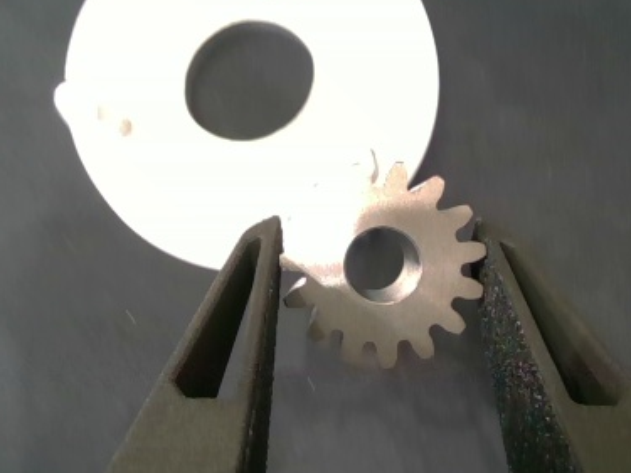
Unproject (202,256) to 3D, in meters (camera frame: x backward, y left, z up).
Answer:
(-0.199, 0.041, -0.007)

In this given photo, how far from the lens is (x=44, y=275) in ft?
0.69

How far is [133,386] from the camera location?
20.2 cm

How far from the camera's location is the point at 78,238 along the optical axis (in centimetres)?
20.9

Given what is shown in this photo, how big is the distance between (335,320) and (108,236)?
13.1 cm

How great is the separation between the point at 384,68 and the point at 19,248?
153 mm

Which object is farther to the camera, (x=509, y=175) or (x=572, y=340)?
(x=509, y=175)

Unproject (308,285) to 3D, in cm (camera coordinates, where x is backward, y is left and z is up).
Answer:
(-10.7, 0.1, -1.0)

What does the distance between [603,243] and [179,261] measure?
0.507 feet

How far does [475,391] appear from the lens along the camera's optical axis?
19.2 centimetres

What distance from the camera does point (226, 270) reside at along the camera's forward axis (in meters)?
0.10

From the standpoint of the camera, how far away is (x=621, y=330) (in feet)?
0.62

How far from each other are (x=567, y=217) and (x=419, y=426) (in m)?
0.09

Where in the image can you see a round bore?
(387, 275)

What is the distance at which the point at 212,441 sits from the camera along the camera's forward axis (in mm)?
69

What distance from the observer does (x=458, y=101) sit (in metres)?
0.20

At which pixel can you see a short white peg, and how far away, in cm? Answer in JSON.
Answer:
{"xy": [74, 98], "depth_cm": 18.0}

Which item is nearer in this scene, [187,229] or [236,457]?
[236,457]

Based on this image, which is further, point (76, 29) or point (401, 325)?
point (76, 29)
